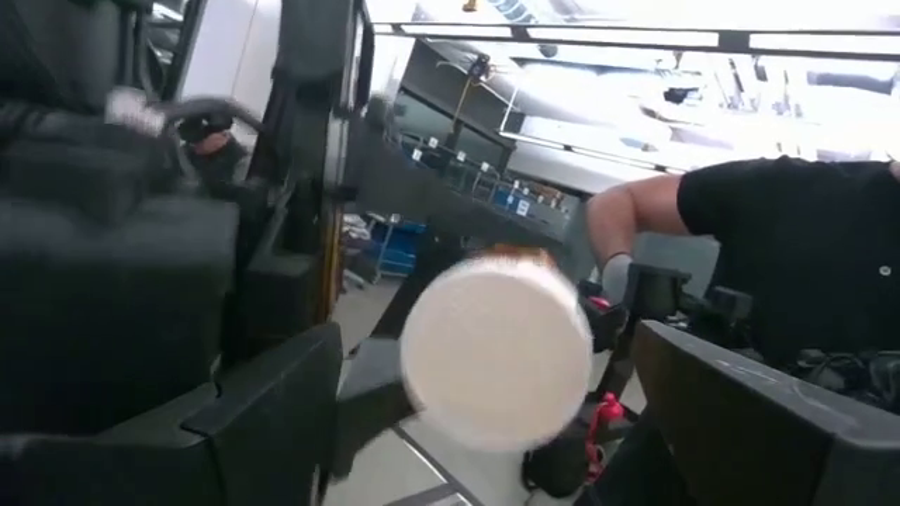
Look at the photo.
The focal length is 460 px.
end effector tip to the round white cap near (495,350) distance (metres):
0.014
